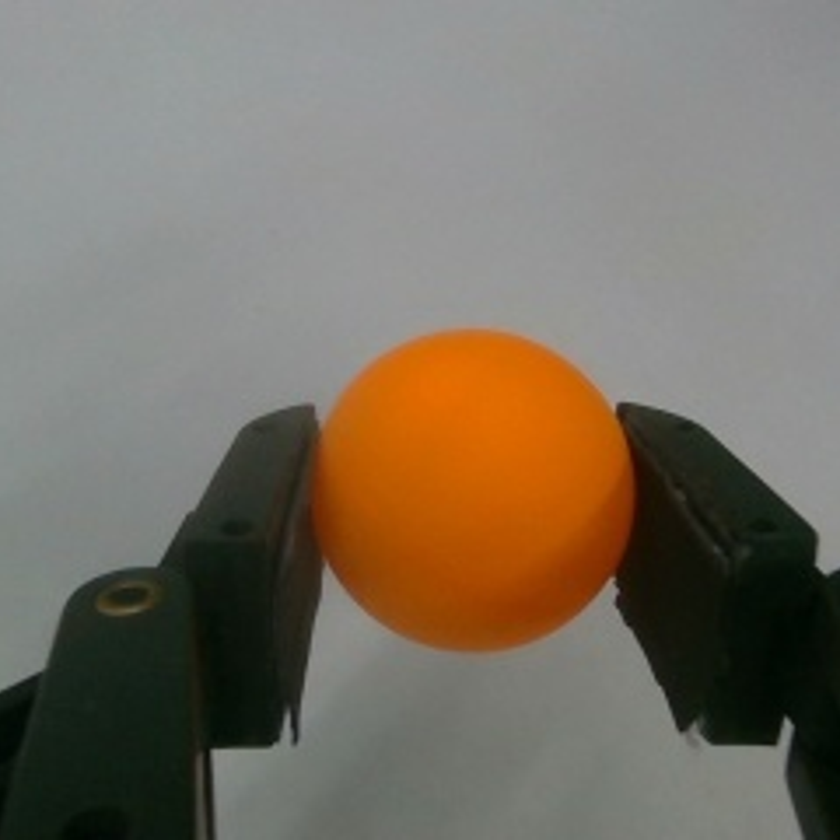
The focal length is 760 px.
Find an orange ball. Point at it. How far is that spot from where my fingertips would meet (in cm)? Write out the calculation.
Where the fingertips would meet: pixel (457, 470), depth ≈ 11.4 cm
Orange ball: pixel (470, 509), depth ≈ 6.9 cm
Forward = object depth - fingertip depth = 6.9 - 11.4 = -4.5 cm
Right of the fingertips ≈ -0.3 cm
Down from the fingertips ≈ 0.1 cm
Distance = sqrt(forward^2 + right^2 + down^2) = sqrt((-4.5)^2 + (-0.3)^2 + 0.1^2) = 4.5 cm
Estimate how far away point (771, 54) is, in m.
0.35
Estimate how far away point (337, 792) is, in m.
0.16
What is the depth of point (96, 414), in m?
0.19
